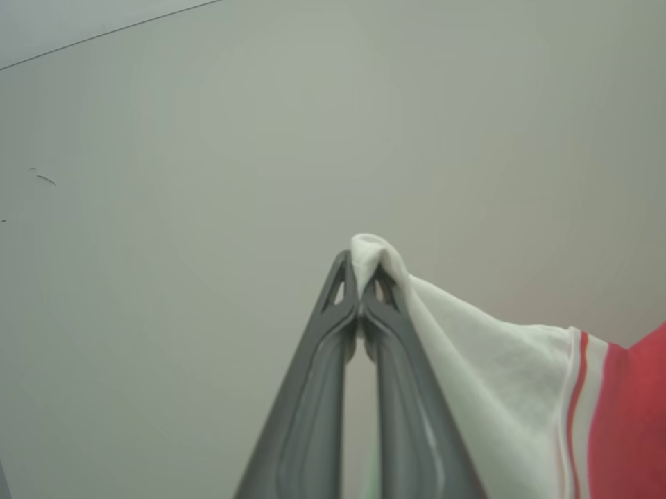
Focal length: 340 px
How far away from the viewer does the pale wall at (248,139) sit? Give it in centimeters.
Looks like 41.7 centimeters.
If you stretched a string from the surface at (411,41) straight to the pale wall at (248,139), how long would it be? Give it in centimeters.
Best guess: 23.9 centimeters.
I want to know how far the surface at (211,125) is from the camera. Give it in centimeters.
42.9 centimeters from the camera.
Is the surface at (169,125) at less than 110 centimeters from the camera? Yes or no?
Yes.
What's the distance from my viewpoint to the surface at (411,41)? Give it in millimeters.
Roughly 411 millimeters from the viewpoint.
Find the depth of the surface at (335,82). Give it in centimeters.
Close to 41.5 centimeters.
